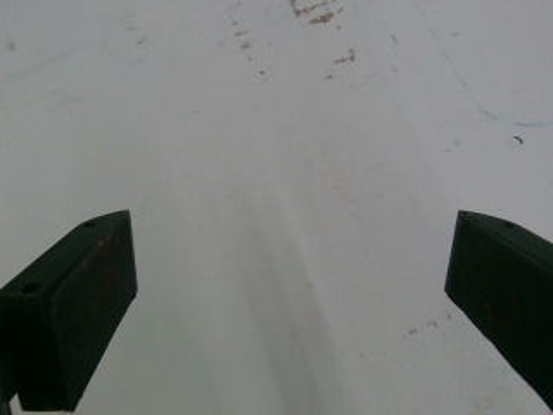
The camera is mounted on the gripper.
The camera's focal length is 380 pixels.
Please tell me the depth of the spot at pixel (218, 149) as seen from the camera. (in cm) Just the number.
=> 22.0
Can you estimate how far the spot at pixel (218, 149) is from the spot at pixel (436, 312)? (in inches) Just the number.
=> 5.8
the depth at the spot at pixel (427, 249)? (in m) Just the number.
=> 0.210
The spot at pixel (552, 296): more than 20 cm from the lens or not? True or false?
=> False
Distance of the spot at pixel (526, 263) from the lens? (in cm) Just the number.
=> 7.7
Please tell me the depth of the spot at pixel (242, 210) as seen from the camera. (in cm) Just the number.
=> 21.1
